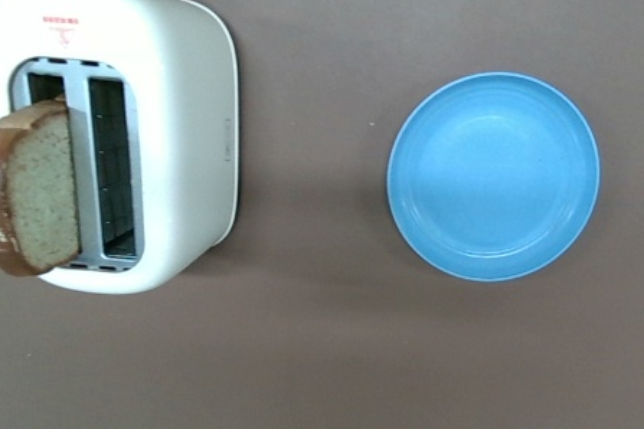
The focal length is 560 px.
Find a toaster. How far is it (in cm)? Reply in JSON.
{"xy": [140, 59], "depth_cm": 37.0}
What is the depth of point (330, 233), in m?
0.57
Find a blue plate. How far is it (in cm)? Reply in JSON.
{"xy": [494, 160], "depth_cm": 53.7}
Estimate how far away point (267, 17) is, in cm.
50.7
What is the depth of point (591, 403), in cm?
62.4
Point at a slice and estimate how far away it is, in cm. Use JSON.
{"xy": [25, 193], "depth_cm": 34.8}
